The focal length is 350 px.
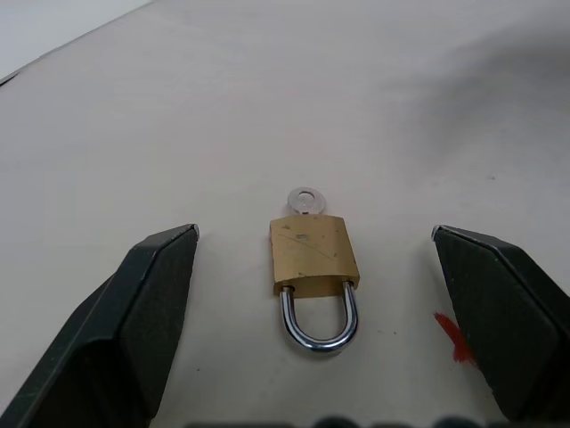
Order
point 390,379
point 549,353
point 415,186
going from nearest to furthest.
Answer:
1. point 549,353
2. point 390,379
3. point 415,186

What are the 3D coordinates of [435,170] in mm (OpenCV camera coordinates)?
(56, -16, 131)

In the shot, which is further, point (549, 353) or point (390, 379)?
point (390, 379)

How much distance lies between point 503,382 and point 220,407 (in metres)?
0.059

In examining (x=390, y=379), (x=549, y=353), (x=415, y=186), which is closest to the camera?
(x=549, y=353)

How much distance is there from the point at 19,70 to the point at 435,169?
19.5cm

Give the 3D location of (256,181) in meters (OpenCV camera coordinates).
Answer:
(-0.010, -0.012, 0.124)

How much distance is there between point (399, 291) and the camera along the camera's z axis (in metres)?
0.099

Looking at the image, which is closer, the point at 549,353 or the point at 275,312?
the point at 549,353

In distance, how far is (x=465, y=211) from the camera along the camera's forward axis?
11.8 centimetres

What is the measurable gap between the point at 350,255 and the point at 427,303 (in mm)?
25

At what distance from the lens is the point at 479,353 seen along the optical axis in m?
0.075

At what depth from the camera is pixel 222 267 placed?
10.2 cm

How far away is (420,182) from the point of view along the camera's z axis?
0.127m

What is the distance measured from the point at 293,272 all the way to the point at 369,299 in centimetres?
2.3

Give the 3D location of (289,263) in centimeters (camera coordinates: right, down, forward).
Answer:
(0.1, 1.3, 9.3)

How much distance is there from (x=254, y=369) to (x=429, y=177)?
0.296 feet

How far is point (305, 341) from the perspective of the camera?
86 mm

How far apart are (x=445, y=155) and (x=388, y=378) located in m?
0.091

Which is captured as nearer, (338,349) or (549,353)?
(549,353)

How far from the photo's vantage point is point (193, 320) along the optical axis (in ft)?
0.301

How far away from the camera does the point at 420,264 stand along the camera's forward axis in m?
0.105

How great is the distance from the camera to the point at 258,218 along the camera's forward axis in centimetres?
11.4
